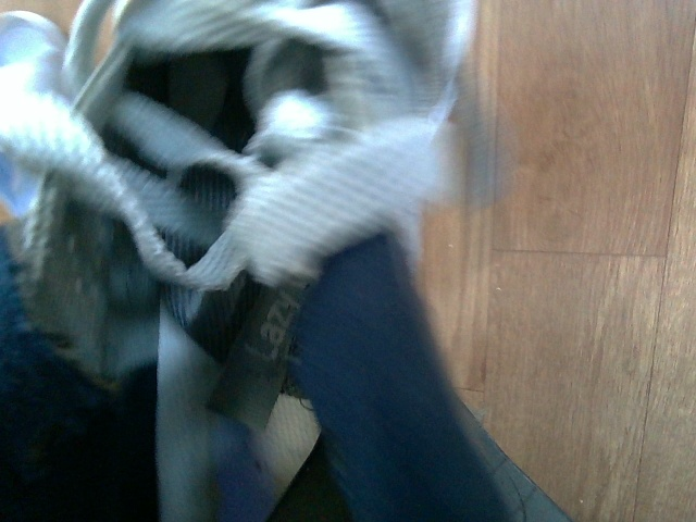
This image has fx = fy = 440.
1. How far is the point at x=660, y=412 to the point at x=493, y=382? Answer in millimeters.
108 mm
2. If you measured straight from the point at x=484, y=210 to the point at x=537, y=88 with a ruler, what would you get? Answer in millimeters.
86 mm
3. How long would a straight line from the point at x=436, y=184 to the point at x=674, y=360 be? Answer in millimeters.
297 mm
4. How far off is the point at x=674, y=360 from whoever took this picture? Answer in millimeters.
281 mm
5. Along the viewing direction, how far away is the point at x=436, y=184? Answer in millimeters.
74 mm
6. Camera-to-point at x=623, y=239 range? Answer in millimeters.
284 mm
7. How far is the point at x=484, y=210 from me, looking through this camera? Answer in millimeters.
305 mm
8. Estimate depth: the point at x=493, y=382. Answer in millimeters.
312 mm
